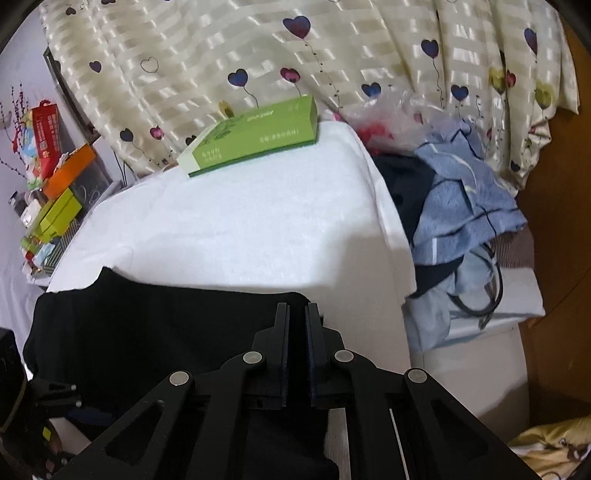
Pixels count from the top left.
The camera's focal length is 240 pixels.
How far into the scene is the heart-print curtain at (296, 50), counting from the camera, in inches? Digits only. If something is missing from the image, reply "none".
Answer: 15.3
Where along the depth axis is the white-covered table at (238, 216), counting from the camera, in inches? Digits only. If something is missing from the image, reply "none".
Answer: 10.2
